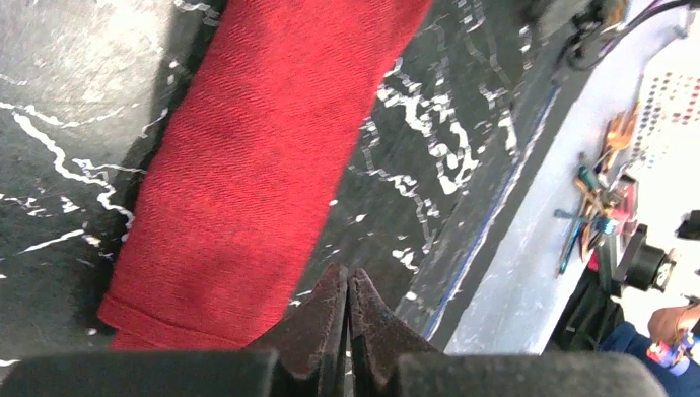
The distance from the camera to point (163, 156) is 15.3 cm.
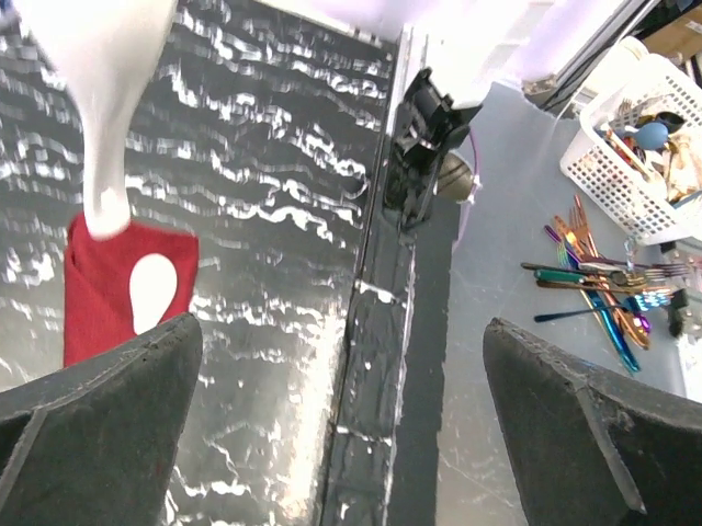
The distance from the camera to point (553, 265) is 69.6 cm.
